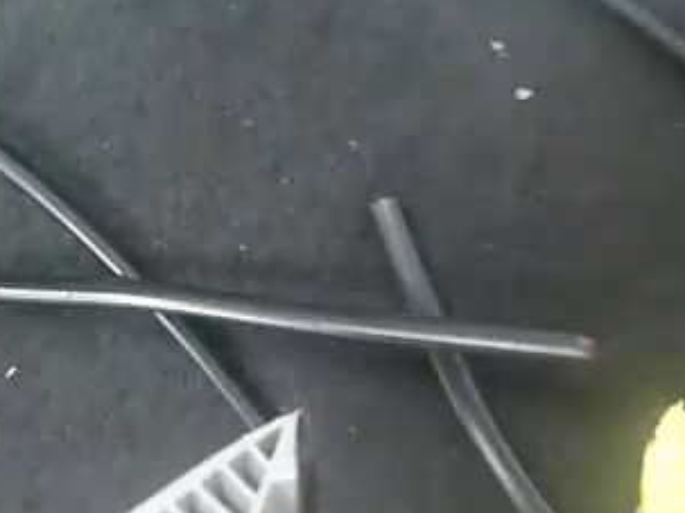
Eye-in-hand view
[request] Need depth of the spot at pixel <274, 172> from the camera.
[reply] 16.2 cm.
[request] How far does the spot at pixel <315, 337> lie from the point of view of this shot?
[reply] 16.1 cm.
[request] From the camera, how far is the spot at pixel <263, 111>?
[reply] 16.2 cm.
